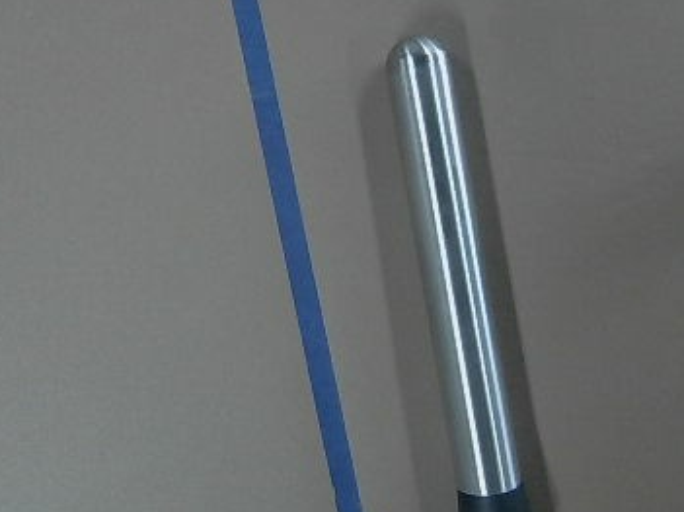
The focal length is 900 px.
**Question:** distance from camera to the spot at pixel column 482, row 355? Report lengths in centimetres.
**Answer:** 34.9

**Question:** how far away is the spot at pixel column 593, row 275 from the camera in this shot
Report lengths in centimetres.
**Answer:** 36.5

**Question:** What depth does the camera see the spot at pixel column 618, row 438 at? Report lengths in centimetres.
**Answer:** 37.5

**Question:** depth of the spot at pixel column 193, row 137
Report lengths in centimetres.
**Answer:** 34.4

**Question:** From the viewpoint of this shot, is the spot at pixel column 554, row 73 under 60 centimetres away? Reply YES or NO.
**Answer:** YES.

